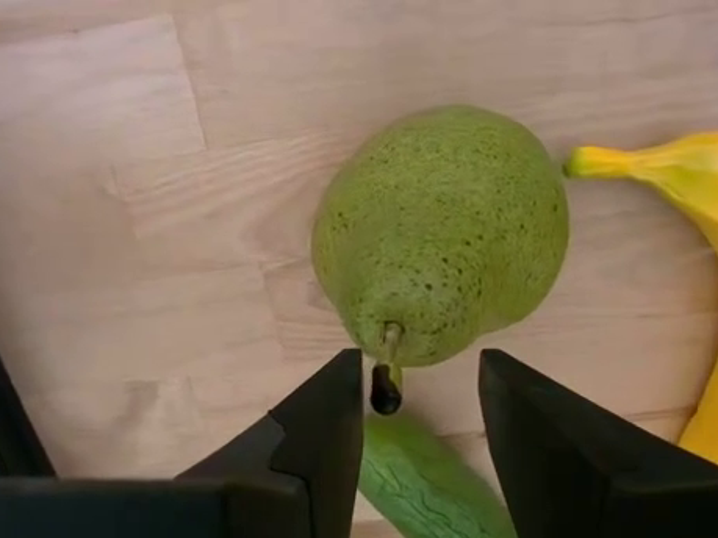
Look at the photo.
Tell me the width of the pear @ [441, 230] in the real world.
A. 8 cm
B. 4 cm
A
